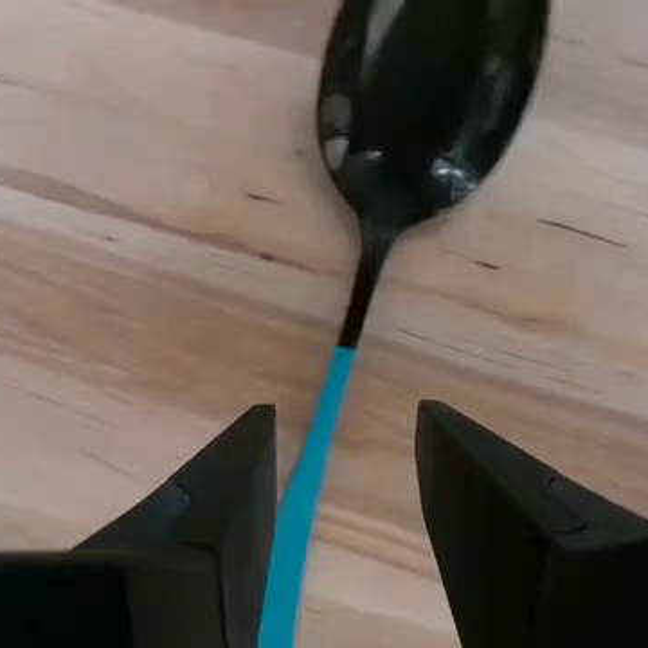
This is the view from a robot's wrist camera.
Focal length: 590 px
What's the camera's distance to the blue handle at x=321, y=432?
About 5.9 inches from the camera.
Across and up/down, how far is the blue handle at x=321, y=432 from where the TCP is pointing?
Roughly 0.1 inches to the left and 0.9 inches down.
